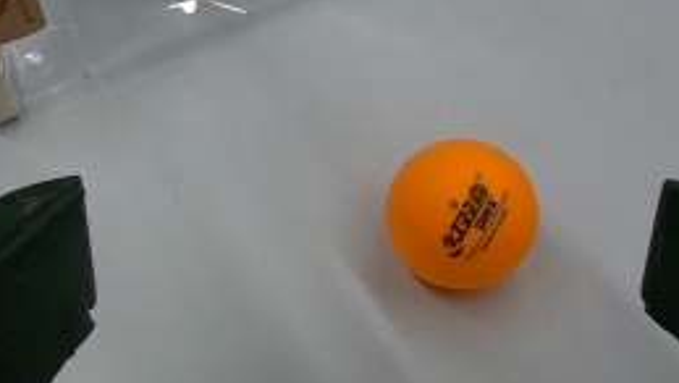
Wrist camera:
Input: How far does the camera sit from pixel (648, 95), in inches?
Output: 8
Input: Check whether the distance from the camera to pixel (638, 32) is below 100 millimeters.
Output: no
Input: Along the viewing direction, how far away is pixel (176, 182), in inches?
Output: 7
